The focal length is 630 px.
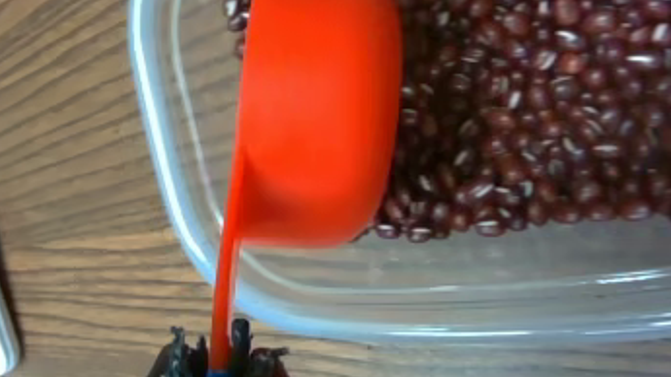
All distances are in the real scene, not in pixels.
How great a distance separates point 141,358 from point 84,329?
3.6 cm

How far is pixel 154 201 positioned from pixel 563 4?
172 millimetres

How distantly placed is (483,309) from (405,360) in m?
0.099

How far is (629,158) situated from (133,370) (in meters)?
0.222

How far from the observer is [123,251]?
0.273 m

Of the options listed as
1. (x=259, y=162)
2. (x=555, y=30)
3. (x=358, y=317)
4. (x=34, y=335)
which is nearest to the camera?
(x=259, y=162)

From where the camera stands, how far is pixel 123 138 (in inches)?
10.30

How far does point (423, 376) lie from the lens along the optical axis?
0.741 feet

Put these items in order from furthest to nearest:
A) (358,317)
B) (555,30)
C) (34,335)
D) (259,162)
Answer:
(34,335)
(555,30)
(358,317)
(259,162)

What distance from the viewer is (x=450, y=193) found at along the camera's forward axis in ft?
0.592

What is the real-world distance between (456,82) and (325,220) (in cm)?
6.8

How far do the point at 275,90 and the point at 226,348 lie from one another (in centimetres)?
5.7

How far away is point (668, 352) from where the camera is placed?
7.66 inches

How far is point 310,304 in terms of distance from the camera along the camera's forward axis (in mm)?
155

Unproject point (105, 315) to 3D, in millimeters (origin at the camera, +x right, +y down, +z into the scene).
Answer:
(-107, 60, 285)

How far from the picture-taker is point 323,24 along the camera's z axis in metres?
0.128

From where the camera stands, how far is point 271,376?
0.264 feet

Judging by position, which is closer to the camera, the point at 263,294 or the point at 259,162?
the point at 259,162

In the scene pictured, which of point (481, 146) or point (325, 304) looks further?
point (481, 146)

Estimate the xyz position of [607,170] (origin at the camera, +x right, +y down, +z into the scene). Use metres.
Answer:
(0.065, -0.005, 0.163)

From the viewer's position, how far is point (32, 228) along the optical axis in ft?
0.973

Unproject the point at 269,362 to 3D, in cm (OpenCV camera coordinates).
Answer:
(-0.9, 2.3, 8.6)

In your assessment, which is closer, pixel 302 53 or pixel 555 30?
pixel 302 53
